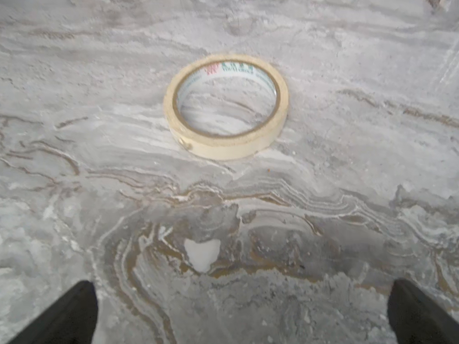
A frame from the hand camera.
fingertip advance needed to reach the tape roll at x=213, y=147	11.8 centimeters
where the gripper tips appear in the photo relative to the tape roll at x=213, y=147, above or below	Below
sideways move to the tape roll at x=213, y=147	Left: 2.5 centimeters
